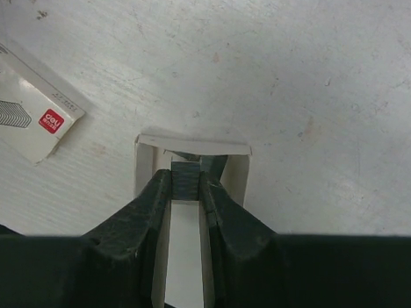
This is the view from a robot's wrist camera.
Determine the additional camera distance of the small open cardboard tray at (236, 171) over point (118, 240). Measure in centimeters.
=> 9.3 centimetres.
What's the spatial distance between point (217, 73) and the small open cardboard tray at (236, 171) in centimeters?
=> 4.7 centimetres.
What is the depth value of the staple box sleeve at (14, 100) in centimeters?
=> 14.2 centimetres.
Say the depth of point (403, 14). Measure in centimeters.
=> 14.2 centimetres.
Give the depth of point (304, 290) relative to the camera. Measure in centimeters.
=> 3.2 centimetres.
